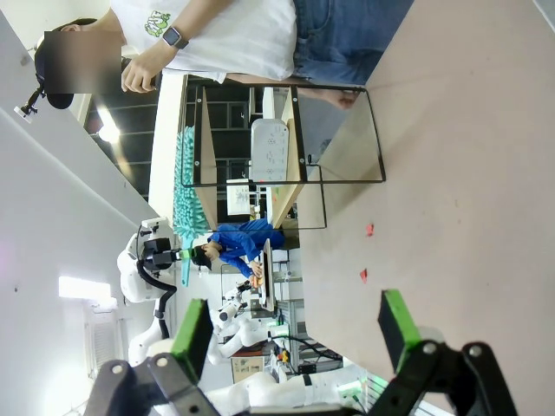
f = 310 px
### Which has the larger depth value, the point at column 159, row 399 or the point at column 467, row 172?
The point at column 467, row 172

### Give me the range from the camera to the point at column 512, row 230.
Approx. 253 mm

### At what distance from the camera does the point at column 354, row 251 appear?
Approx. 709 mm

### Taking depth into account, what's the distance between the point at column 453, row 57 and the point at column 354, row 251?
Approx. 487 mm

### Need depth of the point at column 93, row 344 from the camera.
Approx. 2391 mm

